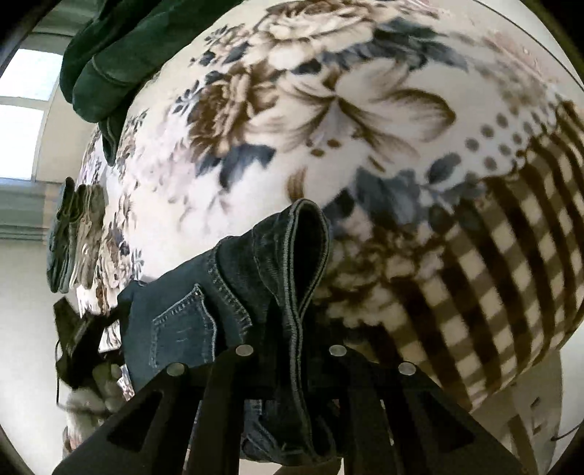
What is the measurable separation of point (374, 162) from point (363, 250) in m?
0.060

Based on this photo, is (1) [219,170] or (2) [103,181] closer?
(1) [219,170]

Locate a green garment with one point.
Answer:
(110, 55)

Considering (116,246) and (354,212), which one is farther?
(116,246)

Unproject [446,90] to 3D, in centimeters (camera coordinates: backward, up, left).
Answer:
(-9.9, 11.7, -11.5)

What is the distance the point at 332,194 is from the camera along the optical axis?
15.0cm

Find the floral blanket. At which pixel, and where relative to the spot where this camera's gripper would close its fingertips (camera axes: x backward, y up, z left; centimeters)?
(365, 110), offset (-0.6, 14.1, -5.7)

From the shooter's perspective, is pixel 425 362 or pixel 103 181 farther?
pixel 103 181

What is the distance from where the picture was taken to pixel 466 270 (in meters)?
0.101

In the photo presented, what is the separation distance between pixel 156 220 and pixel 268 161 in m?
0.203

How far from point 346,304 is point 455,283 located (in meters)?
0.072

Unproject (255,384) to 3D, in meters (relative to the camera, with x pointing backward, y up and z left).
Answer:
(-0.067, -0.045, 0.011)

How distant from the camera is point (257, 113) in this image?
191 millimetres

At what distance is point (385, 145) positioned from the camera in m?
0.130

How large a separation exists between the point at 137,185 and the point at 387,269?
16.74 inches

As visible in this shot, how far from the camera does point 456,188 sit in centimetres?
10.5

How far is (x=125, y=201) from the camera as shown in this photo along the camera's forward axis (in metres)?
0.376

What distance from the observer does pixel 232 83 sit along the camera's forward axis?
22.0 centimetres

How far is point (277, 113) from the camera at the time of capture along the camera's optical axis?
178 mm

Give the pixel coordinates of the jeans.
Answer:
[204,292]
